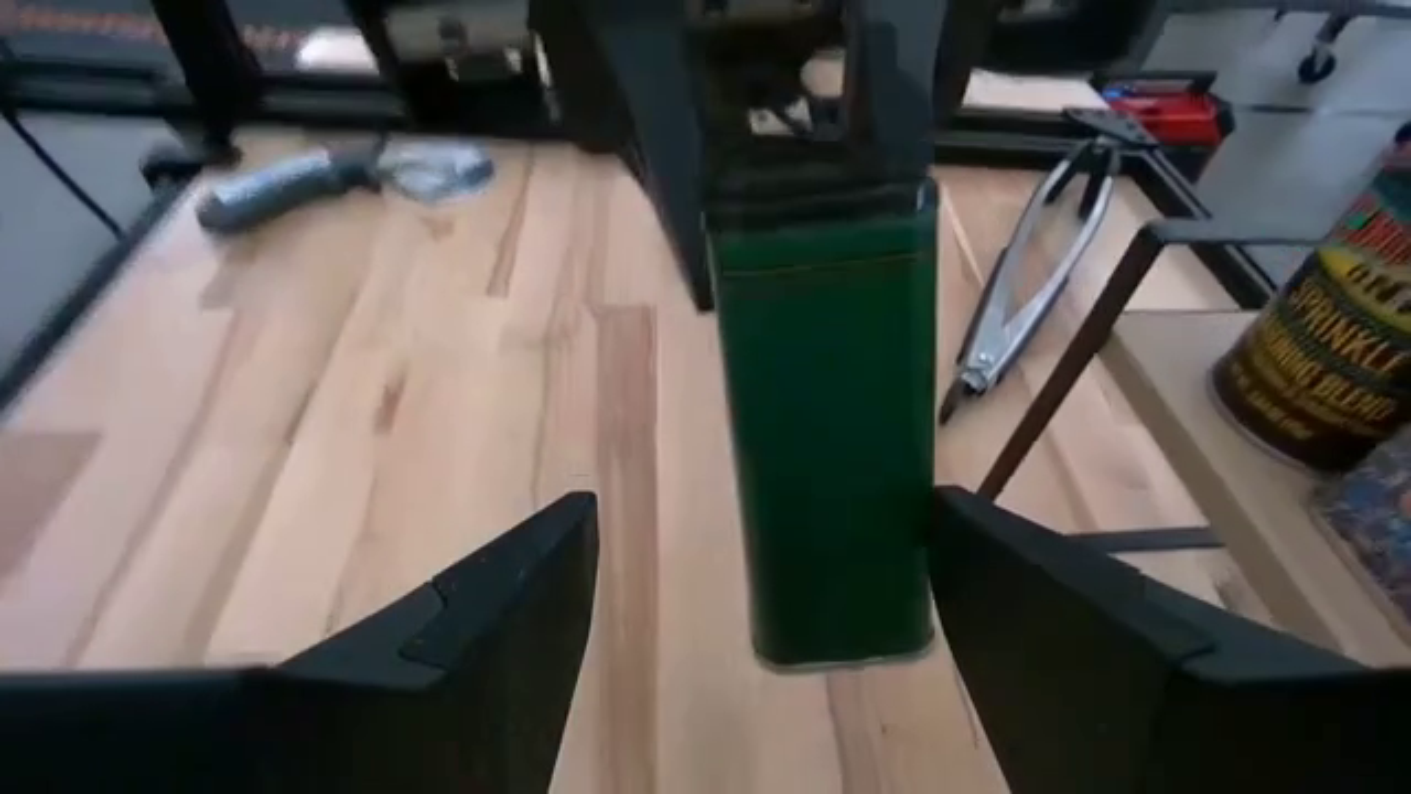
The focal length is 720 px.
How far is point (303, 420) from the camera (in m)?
0.365
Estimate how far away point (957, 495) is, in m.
0.102
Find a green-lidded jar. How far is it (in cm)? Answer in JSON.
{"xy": [821, 250], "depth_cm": 9.3}
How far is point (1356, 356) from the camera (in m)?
0.175
